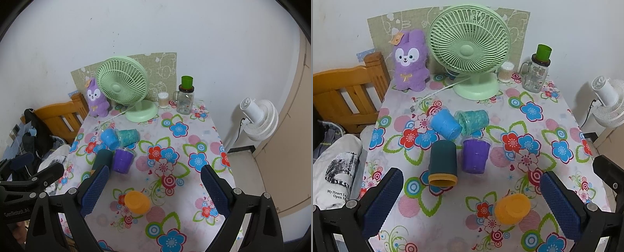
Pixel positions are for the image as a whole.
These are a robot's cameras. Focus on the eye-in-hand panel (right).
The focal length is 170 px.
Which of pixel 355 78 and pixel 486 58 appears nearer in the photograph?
pixel 486 58

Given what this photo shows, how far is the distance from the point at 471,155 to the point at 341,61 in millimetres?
676

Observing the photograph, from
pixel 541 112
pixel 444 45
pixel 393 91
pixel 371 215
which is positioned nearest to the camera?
pixel 371 215

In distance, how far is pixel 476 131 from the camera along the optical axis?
46.1 centimetres

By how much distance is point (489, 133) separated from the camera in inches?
19.06

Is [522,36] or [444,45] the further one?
[522,36]

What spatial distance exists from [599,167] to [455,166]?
1.010ft

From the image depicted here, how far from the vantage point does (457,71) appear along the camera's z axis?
473 millimetres

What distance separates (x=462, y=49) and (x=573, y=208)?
39.0cm

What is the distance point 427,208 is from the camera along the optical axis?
0.35m

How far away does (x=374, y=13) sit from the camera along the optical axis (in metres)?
0.41

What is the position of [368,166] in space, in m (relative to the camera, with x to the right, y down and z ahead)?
(-0.287, 0.119, 0.400)

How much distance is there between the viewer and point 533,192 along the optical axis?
14.68 inches

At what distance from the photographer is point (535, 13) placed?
472 millimetres

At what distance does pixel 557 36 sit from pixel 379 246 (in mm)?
937

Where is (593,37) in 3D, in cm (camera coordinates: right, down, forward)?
(60.1, -42.2, 53.0)

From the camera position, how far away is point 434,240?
30.1cm
